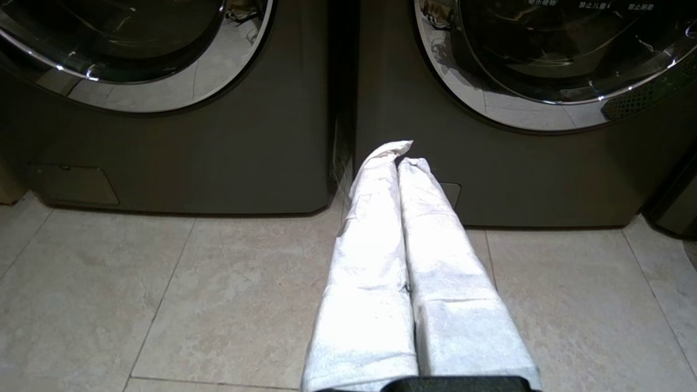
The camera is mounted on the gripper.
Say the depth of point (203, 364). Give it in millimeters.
777 millimeters
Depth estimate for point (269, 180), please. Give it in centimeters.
93.3 centimeters
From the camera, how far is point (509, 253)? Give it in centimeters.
96.9 centimeters
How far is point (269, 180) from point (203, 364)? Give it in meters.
0.385 meters
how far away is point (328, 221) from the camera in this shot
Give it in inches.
40.2 inches
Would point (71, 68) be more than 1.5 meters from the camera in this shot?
no
